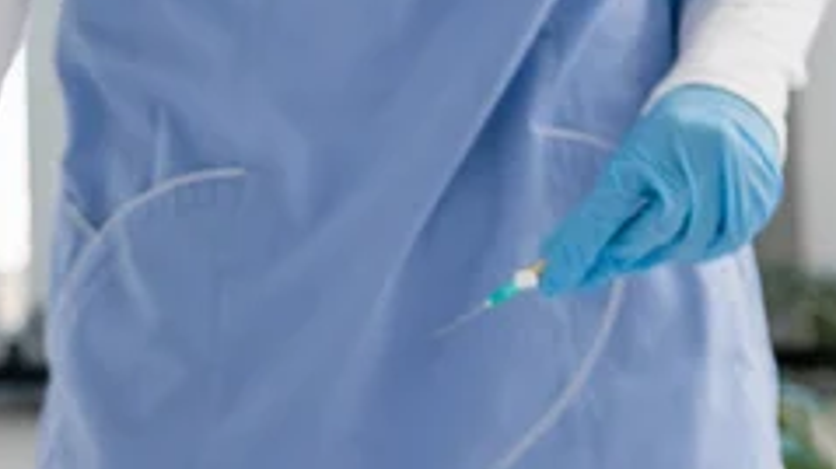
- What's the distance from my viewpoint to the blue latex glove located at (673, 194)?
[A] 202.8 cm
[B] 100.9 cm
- A
